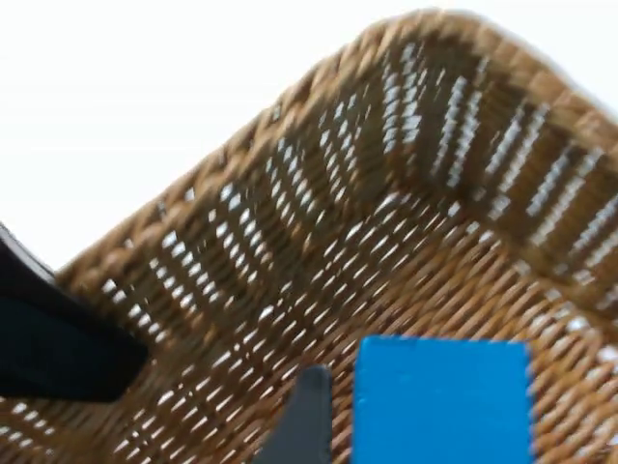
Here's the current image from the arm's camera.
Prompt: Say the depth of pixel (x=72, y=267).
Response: Around 6.8 inches.

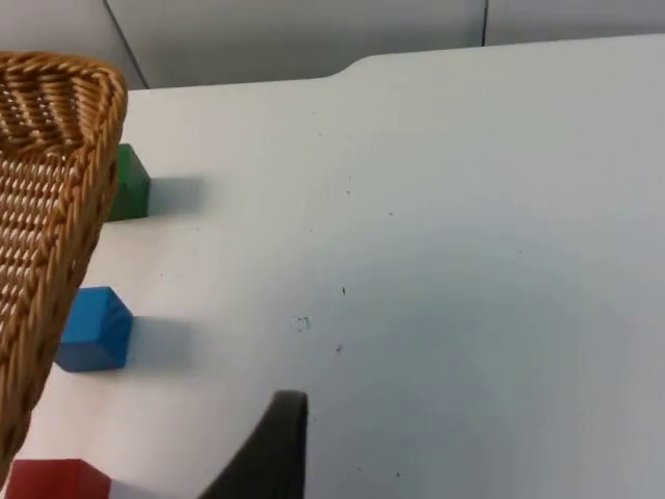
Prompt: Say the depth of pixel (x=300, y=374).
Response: Around 19.7 inches.

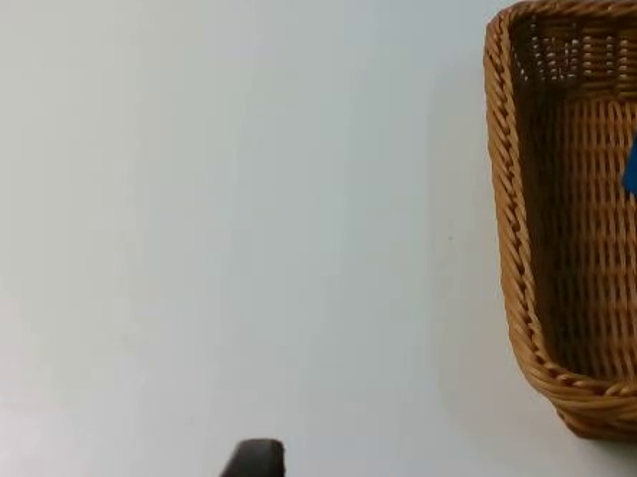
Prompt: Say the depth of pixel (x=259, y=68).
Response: Around 25.3 inches.

